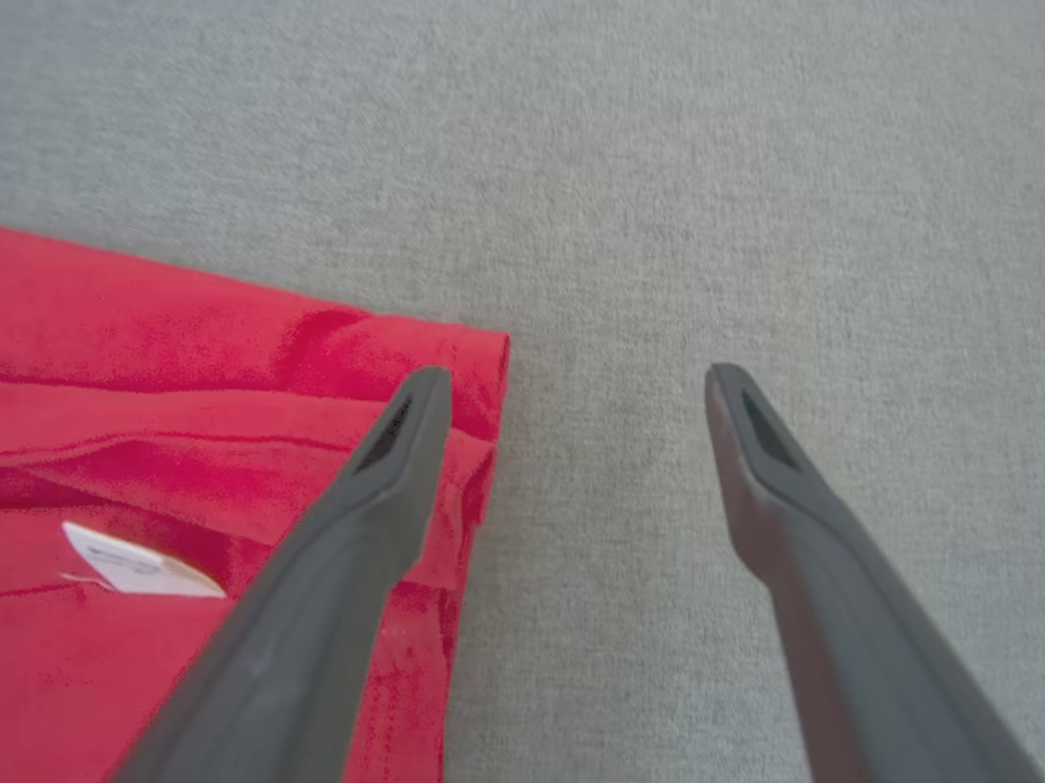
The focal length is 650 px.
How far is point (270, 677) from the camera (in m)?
0.058
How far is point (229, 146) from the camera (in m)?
0.195
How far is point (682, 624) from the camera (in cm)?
17.9
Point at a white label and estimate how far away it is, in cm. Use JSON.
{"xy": [136, 562], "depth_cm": 13.8}
